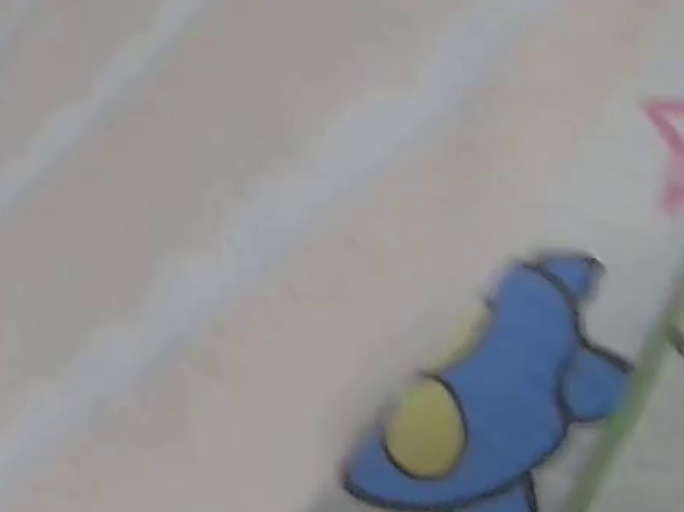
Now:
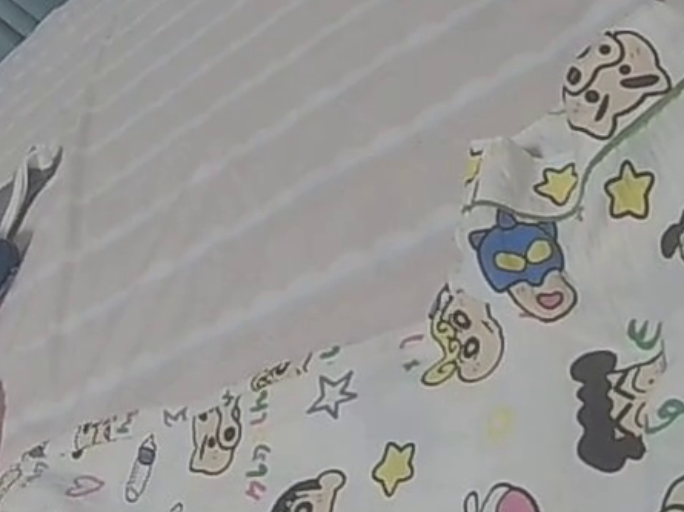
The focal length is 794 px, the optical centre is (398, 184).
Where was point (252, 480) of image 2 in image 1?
out of view
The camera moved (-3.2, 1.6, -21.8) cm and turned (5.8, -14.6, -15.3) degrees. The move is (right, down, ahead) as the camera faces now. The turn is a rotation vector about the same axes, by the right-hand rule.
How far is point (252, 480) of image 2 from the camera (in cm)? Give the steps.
In image 1: out of view, so can't triangulate
Estimated depth ~ 36.7 cm
